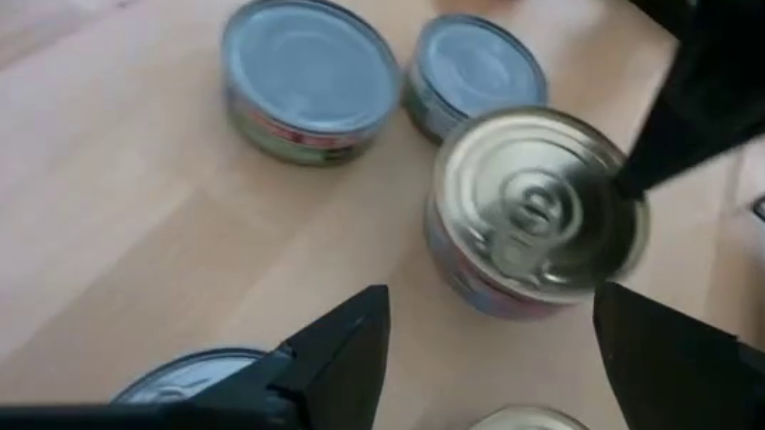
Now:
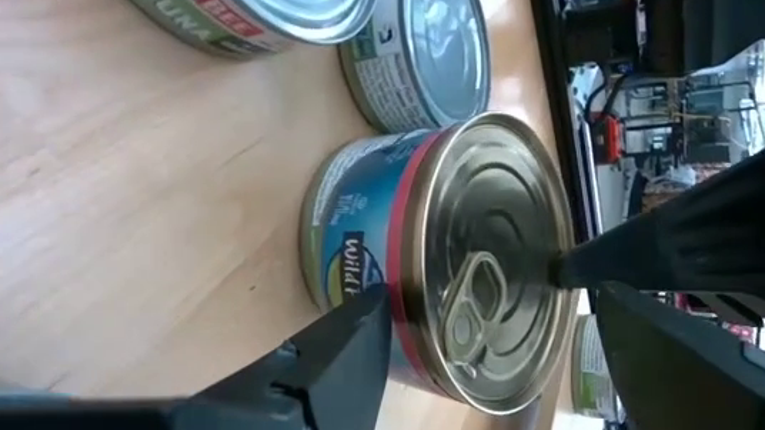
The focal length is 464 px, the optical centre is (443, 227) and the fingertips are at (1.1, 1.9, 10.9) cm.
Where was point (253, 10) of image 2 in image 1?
[326, 131]
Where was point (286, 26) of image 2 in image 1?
[352, 127]
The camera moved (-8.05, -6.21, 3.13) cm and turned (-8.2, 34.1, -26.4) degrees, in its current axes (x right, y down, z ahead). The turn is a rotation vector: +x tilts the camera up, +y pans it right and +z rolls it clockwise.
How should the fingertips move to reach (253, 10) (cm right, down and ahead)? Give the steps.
Match in image 1: (326, 131)
Lens distortion: small
Corrected for the turn = (326, 131) rotated by (8.2, -34.1, 26.4) degrees = (35, -142)
Parallax in x = 35 - 253 = -218 px
Pixels from centre = 35 - 443 = -408 px
Depth = (focal length * move right - pixels from centre * move ahead) / parallax = (464 * (-8.05) - (-408) * 3.13) / (-218) = (-3735.2 - (-1277.04)) / (-218) = -2458.16 / (-218) = 11.3 cm
Right of the camera = (x - centre x) * depth / focal length = (253 - 443) * 11.3 / 464 = -4.6 cm
Down from the camera = (y - centre y) * depth / focal length = (10 - 227) * 11.3 / 464 = -5.3 cm
From the fingertips = (right, down, depth) - fingertips = (-4.6, -5.3, 11.3) - (1.1, 1.9, 10.9) = (-5.7, -7.2, 0.4) cm
Between the fingers? no
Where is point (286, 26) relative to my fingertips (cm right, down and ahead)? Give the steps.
Match in image 1: (352, 127)
Lens distortion: small
Corrected for the turn = (352, 127) rotated by (8.2, -34.1, 26.4) degrees = (82, -116)
Parallax in x = 82 - 286 = -204 px
Pixels from centre = 82 - 443 = -361 px
Depth = (focal length * move right - pixels from centre * move ahead) / parallax = (464 * (-8.05) - (-361) * 3.13) / (-204) = (-3735.2 - (-1129.93)) / (-204) = -2605.27 / (-204) = 12.8 cm
Right of the camera = (x - centre x) * depth / focal length = (286 - 443) * 12.8 / 464 = -4.3 cm
Down from the camera = (y - centre y) * depth / focal length = (26 - 227) * 12.8 / 464 = -5.5 cm
From the fingertips = (right, down, depth) - fingertips = (-4.3, -5.5, 12.8) - (1.1, 1.9, 10.9) = (-5.4, -7.4, 1.9) cm
Between the fingers? no
